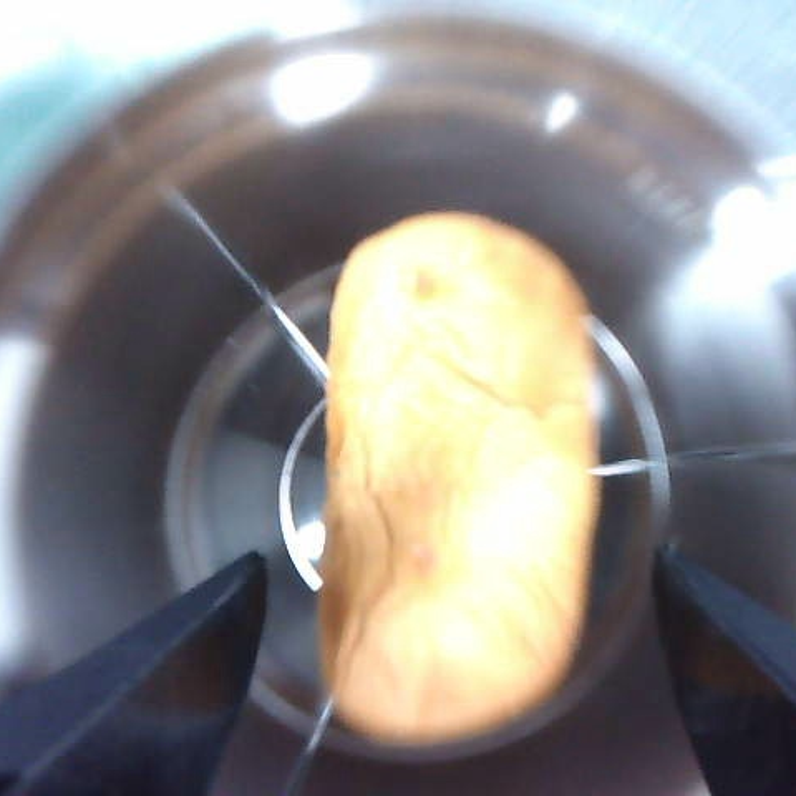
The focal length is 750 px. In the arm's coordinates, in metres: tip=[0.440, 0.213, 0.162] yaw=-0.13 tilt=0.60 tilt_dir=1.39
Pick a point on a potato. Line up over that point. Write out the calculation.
Potato: at (463, 506)
Spot straight below the gripper: (465, 575)
Error right in the image ≈ 0.000 m
Error up in the image ≈ 0.011 m
Image right, in the arm's axes = (cos(yaw), sin(yaw)) = (cos(-0.13), sin(-0.13)) = (0.992, -0.130)
Image up, in the arm's axes = (-sin(yaw), cos(yaw)) = (0.130, 0.992)
Move = error right * image right + error up * image up = 0.000 * (0.992, -0.130) + 0.011 * (0.130, 0.992) = (0.001, 0.011) m
Target = tip + move = (0.440, 0.213) + (0.001, 0.011) = (0.441, 0.224) m
Length of the move = sqrt(0.001^2 + 0.011^2) = 0.011 m
Lined up already (within 0.02 m)? 0.011 < 0.02, so yes
